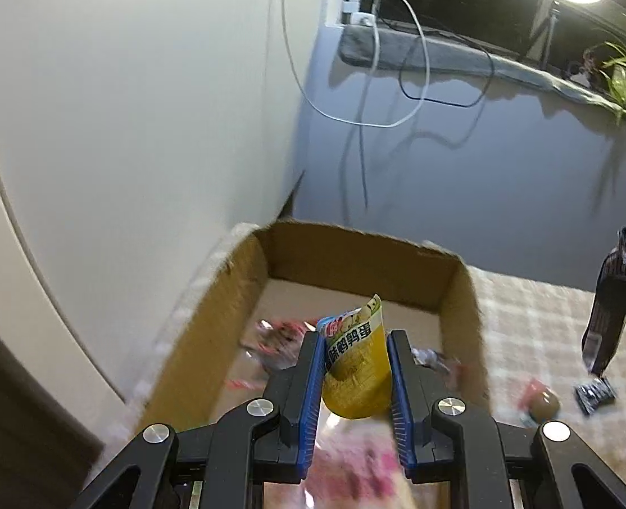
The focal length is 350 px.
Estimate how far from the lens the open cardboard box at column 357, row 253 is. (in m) 0.267 m.
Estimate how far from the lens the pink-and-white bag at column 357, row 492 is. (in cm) 13.2 cm.
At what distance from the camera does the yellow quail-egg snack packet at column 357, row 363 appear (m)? 0.110 m.
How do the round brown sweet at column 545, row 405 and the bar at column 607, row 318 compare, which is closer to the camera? The bar.
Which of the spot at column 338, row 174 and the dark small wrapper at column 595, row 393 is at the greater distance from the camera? The spot at column 338, row 174.
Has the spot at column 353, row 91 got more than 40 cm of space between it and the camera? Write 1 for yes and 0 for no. 1
